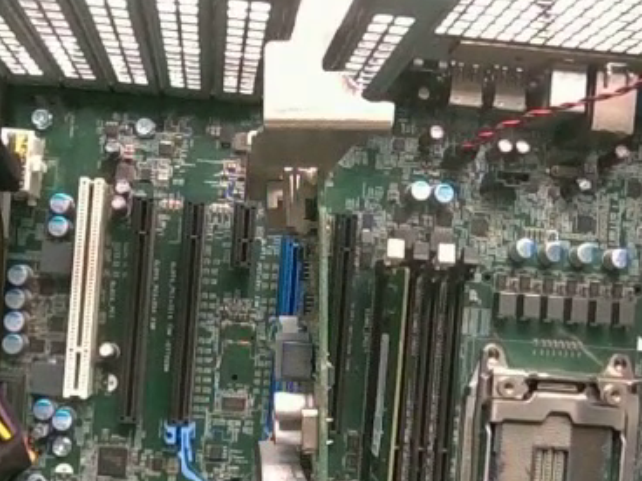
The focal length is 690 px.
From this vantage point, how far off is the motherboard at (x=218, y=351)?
0.275 m
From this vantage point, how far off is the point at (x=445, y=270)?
0.283 m
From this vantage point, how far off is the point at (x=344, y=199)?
0.290 m
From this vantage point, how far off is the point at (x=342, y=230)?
0.284 m
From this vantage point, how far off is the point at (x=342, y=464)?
0.278 m
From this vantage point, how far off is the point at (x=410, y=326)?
0.285 m
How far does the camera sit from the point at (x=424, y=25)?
0.206 m
